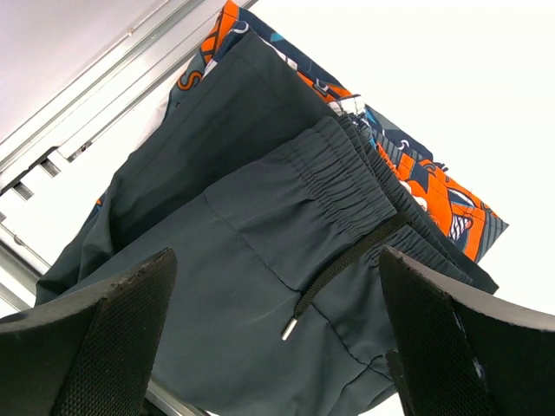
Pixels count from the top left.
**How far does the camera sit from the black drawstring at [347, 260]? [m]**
Around 0.241 m.

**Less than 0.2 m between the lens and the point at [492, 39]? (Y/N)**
N.

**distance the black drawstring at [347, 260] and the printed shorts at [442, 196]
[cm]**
Around 13.2 cm.

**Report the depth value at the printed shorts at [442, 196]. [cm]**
Around 30.3 cm.

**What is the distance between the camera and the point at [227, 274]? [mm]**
Around 239 mm.

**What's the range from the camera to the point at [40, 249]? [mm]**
Around 263 mm.

